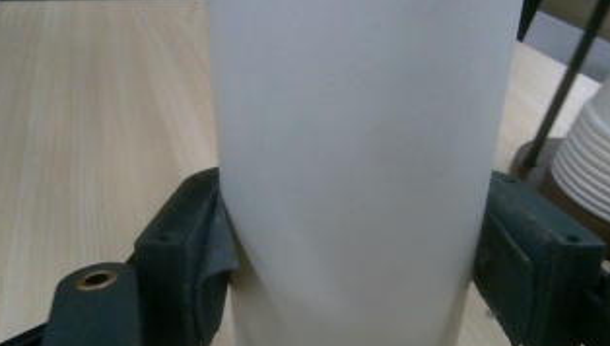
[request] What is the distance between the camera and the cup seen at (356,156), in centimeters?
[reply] About 6.3 centimeters
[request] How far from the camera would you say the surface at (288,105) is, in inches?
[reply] About 2.5 inches
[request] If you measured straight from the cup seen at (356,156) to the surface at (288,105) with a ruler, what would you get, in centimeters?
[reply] About 1.3 centimeters
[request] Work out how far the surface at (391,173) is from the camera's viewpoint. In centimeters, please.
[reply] About 6.4 centimeters
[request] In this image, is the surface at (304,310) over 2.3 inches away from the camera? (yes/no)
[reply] Yes
